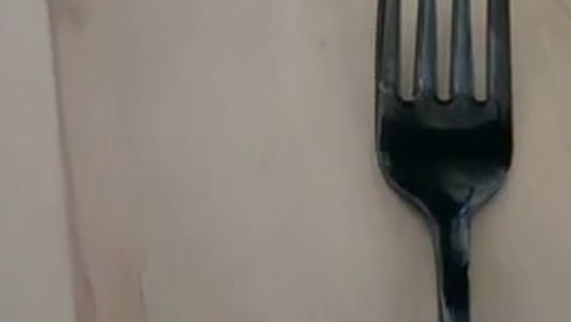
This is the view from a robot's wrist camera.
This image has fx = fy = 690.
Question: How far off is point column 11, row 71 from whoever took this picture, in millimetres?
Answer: It's about 138 mm away.

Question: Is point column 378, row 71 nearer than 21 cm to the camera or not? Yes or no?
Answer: yes

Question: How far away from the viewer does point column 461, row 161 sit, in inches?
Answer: Maybe 4.2 in.

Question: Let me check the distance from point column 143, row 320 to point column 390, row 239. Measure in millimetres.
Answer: I get 40 mm.

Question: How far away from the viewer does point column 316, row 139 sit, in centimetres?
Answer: Its depth is about 11.9 cm.

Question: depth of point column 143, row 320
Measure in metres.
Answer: Close to 0.109 m.

